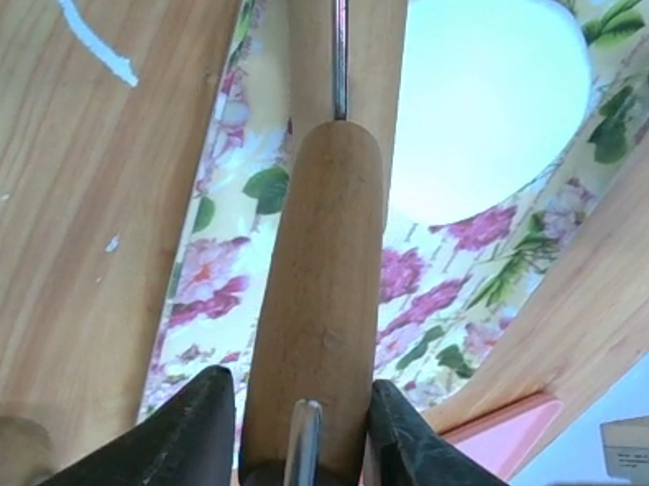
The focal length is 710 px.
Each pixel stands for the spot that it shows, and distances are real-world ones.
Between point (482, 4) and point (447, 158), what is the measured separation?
0.062m

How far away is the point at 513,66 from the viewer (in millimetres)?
255

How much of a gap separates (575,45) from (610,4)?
0.019 metres

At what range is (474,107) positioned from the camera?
260 mm

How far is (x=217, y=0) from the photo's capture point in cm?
18.9

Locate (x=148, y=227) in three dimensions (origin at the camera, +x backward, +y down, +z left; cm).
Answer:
(-23.2, -0.5, 5.8)

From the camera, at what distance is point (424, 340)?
0.381 meters

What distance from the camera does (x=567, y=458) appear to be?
2.365ft

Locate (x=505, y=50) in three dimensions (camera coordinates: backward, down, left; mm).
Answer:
(-248, -66, -62)

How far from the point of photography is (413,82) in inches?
9.44

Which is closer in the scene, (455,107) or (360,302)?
(360,302)

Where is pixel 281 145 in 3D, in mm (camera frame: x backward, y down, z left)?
(-232, -31, 14)

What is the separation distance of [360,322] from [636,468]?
0.212m

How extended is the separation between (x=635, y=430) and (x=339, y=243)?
205mm

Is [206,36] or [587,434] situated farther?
[587,434]

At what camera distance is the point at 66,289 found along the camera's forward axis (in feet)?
0.760

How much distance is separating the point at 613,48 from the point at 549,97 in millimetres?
36

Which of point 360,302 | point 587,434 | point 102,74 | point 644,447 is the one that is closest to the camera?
point 360,302

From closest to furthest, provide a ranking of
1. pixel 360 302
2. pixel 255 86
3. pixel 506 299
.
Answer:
pixel 360 302 → pixel 255 86 → pixel 506 299

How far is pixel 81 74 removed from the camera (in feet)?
0.602

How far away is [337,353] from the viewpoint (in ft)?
0.424

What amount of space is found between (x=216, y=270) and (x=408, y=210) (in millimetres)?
82
